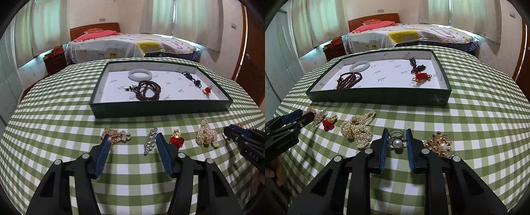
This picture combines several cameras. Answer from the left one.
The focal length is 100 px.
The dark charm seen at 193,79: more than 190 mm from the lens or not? yes
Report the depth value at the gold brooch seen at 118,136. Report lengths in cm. about 14.5 cm
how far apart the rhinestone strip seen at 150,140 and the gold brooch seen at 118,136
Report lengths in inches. about 1.9 in
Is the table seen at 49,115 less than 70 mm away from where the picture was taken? no
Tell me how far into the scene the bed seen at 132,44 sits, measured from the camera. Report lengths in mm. about 509 mm
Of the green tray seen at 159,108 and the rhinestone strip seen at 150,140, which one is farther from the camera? the green tray
